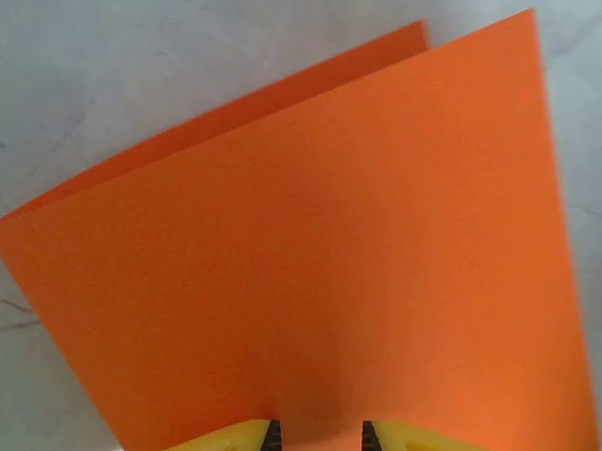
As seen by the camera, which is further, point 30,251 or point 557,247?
point 557,247

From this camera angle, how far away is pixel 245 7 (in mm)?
96

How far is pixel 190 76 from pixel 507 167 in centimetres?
6.0

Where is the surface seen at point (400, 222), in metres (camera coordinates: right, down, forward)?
(0.018, -0.001, 0.095)

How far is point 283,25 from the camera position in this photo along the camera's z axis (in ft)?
0.329

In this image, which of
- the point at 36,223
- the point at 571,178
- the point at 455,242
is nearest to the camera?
the point at 36,223

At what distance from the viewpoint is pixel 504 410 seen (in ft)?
0.382

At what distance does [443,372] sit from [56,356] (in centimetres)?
7.3

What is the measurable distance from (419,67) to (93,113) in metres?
0.054

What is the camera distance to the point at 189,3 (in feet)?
0.300

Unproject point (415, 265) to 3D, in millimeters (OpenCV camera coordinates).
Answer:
(21, 7, 98)

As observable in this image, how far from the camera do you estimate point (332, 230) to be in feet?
0.296

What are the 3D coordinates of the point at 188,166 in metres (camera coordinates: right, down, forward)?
(-0.017, -0.009, 0.081)

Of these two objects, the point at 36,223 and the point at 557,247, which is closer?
the point at 36,223

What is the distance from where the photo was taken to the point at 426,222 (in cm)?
9.7

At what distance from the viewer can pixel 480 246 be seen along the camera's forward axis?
0.338ft

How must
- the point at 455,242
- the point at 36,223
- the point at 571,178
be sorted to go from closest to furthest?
the point at 36,223
the point at 455,242
the point at 571,178

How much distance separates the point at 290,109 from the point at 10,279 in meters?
0.051

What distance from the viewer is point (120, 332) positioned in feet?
0.275

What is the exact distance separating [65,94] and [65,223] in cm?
2.1

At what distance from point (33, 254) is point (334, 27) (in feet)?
0.224

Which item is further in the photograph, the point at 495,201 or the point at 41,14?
the point at 495,201

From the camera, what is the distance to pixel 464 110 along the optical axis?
9.4cm
